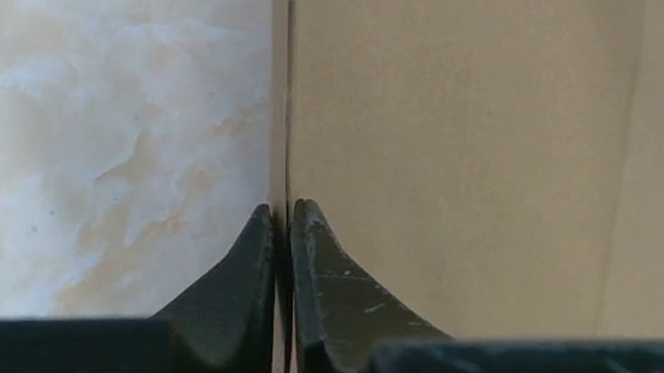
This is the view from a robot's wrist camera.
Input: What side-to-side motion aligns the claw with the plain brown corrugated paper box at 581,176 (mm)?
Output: From here, 99 mm right.
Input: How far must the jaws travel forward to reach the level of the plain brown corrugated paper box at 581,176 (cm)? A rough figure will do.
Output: Approximately 5 cm.
